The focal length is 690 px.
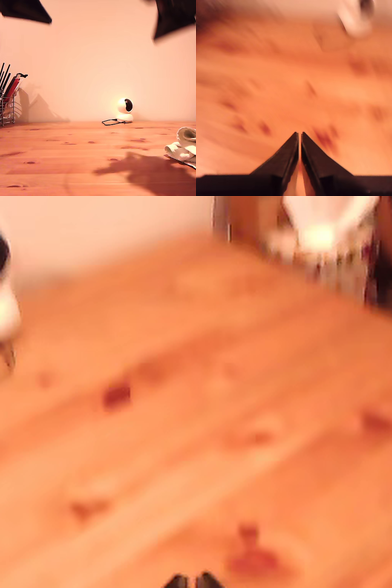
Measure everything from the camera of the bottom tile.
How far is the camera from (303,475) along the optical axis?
559 mm

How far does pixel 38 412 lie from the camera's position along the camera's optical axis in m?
0.613

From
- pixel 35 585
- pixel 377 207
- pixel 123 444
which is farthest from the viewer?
pixel 377 207

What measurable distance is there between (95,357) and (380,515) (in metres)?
0.317

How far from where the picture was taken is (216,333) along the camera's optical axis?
29.05 inches

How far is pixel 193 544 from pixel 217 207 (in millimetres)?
607

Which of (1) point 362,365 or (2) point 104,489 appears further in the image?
(1) point 362,365

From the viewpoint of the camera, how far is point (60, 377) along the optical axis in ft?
2.163

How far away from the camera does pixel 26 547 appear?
0.485 metres

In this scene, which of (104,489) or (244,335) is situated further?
(244,335)

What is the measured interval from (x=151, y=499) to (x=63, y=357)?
8.64 inches

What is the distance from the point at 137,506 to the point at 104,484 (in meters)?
0.035

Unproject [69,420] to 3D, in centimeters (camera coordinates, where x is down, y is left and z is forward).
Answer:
(2.5, 11.1, 60.6)

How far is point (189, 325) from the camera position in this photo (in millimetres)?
748

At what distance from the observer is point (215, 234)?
0.944 meters

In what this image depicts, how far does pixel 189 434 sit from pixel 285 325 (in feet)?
0.713

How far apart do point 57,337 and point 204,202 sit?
0.349m

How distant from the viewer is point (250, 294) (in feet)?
2.659

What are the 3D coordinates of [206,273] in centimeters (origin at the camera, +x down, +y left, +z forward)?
(-14.3, -1.2, 85.1)

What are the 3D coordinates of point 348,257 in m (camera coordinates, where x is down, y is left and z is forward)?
(-0.178, -0.203, 0.954)

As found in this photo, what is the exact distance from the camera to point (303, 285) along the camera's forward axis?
0.834m

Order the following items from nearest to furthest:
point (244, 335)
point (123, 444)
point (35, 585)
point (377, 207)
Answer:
point (35, 585)
point (123, 444)
point (244, 335)
point (377, 207)

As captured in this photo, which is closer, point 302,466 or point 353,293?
point 302,466
